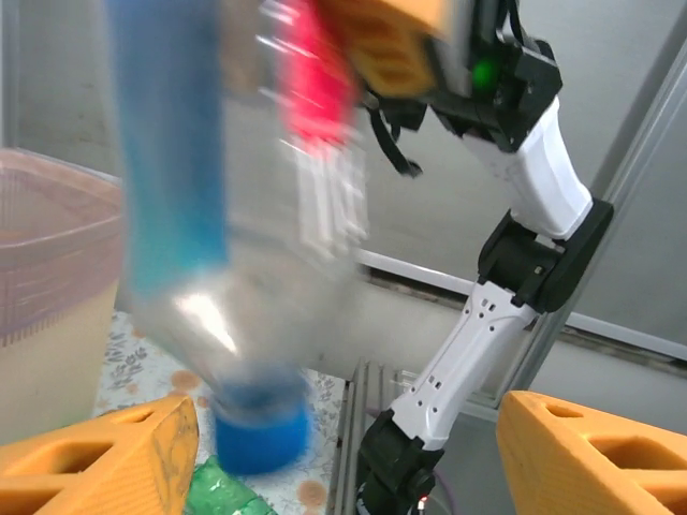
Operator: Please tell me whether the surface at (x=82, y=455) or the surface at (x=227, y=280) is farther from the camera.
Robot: the surface at (x=227, y=280)
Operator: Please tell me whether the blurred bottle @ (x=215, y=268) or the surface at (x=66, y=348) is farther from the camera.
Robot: the surface at (x=66, y=348)
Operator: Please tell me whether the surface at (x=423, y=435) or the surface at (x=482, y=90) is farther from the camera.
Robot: the surface at (x=423, y=435)
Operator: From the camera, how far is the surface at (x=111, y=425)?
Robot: about 7.7 cm
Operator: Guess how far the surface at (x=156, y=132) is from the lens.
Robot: about 9.5 cm
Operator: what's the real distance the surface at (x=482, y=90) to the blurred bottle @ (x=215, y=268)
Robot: about 21.7 cm
